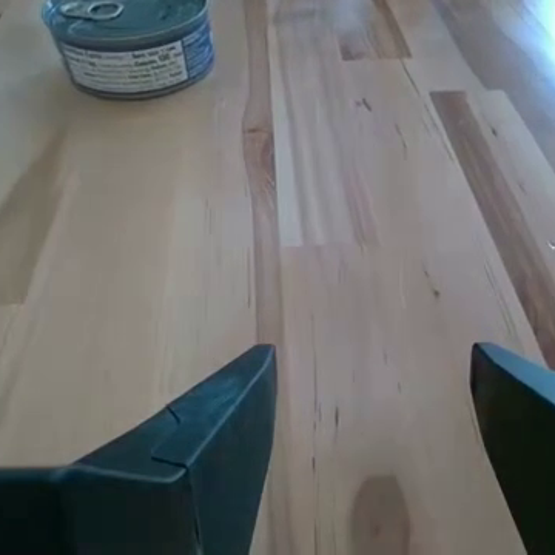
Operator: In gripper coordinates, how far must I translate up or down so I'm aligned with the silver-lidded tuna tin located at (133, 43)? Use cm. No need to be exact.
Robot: Up 8 cm
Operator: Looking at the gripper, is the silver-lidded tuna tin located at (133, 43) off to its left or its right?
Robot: Left
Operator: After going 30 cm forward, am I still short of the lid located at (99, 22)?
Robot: No
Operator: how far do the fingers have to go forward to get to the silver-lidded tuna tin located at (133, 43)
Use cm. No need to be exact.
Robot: 18 cm
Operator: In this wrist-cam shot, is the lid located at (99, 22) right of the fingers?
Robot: No
